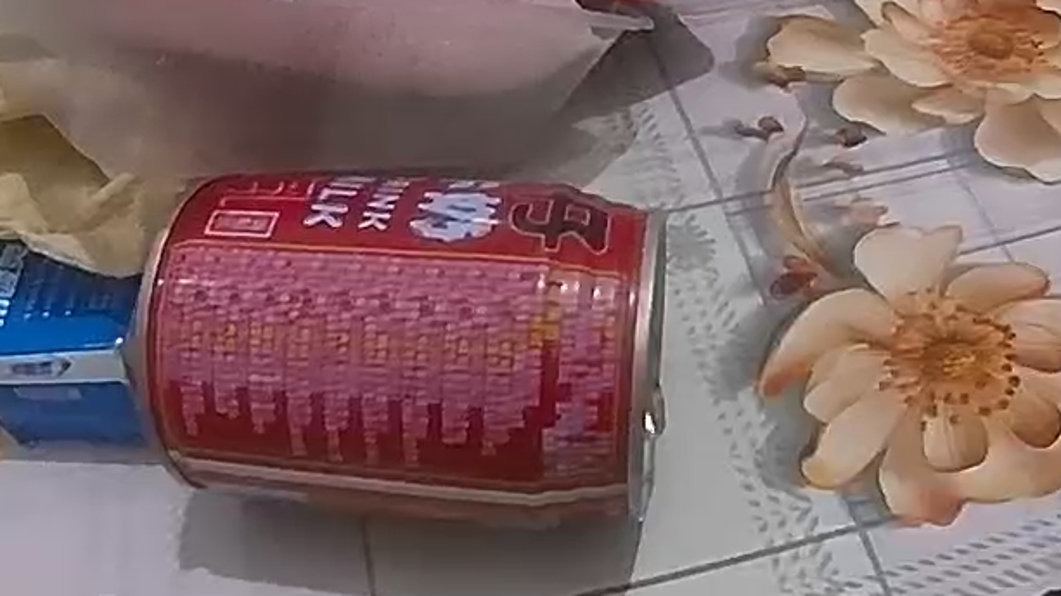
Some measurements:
<question>From this photo, how wide is the red can at pixel (393, 345)? (in centimetres)</question>
<answer>5.8 centimeters</answer>
<question>How far is the red can at pixel (393, 345) from where the picture was taken? (in centimetres)</question>
<answer>17.0 centimeters</answer>
<question>Find the distance between the box at pixel (47, 330) and the camera. (in centimetres)</question>
<answer>20.7 centimeters</answer>
<question>What's the 3D distance the box at pixel (47, 330) to the red can at pixel (393, 345)? (in centimetres)</question>
<answer>9.2 centimeters</answer>
